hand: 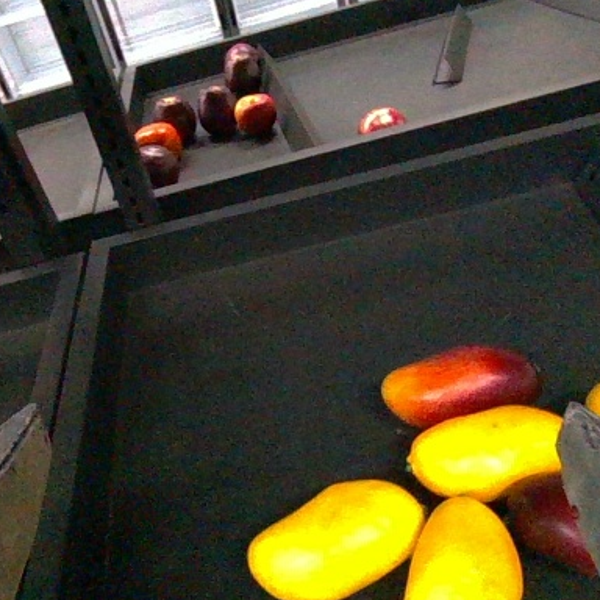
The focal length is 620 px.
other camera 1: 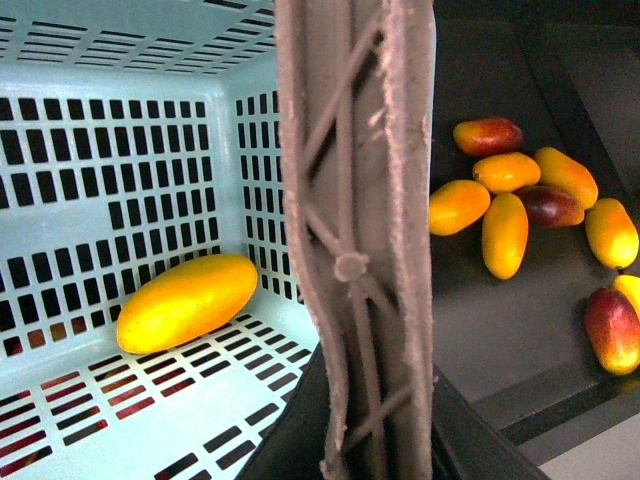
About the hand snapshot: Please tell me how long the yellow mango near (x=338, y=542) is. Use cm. about 11.9 centimeters
